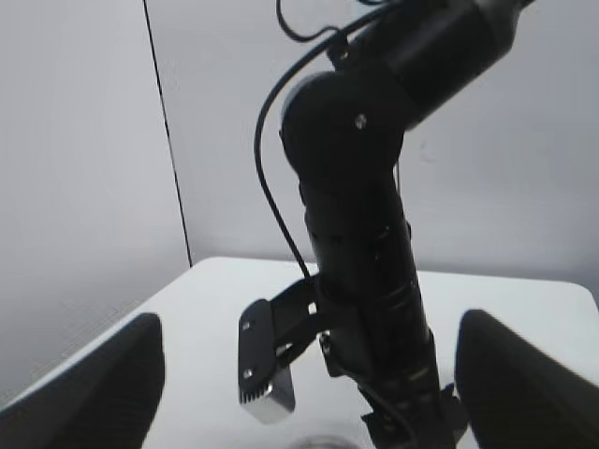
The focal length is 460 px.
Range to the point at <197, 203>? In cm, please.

71.8 cm

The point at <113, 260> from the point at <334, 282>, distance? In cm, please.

47.4 cm

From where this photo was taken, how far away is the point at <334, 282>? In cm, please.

24.9 cm

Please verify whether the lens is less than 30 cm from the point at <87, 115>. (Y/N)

N

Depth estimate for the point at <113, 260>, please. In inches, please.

25.0 in

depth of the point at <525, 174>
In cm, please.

53.1 cm

